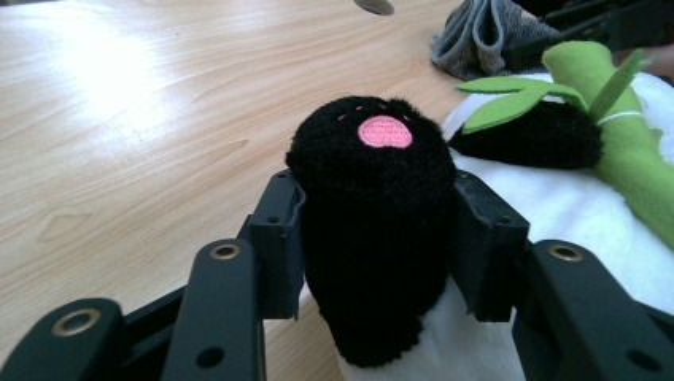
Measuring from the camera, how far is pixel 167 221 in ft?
0.566

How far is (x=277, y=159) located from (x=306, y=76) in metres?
0.093

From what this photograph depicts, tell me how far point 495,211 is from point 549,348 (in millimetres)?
28

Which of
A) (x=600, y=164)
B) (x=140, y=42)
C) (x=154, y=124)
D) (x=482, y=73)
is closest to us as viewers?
(x=600, y=164)

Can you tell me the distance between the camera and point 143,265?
0.157 m

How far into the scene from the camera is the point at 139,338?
0.063 meters

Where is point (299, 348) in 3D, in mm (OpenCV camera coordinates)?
(-17, 69, 151)

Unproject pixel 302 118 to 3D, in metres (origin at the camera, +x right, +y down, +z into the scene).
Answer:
(-0.024, -0.051, 0.243)

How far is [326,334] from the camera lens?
15.8 cm

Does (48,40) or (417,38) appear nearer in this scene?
(48,40)

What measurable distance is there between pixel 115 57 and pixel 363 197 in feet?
0.780

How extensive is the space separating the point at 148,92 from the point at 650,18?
14.45 inches

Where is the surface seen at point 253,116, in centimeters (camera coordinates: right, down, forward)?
(-5.6, -5.0, 23.2)

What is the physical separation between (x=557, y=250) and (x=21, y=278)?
0.627 feet

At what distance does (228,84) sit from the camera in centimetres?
24.5

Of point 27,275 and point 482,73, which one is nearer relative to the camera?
point 27,275

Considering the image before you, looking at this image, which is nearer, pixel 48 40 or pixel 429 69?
pixel 48 40

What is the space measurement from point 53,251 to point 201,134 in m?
0.096

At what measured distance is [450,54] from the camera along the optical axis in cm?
31.0

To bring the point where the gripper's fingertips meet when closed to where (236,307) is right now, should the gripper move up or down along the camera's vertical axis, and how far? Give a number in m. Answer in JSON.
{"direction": "down", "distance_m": 0.017}

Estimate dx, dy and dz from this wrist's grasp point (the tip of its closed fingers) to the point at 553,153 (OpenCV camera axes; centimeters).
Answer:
(7.2, -1.6, 1.7)

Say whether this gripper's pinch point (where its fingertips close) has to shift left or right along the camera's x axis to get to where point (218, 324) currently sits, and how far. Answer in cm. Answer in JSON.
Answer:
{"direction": "left", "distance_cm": 2.8}

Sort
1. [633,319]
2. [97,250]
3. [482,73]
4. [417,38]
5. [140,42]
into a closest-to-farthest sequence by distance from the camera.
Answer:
[633,319] → [97,250] → [140,42] → [482,73] → [417,38]

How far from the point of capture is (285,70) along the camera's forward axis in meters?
0.272

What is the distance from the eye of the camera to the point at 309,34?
314mm

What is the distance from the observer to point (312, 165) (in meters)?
0.089

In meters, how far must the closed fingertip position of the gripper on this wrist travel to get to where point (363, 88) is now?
0.192
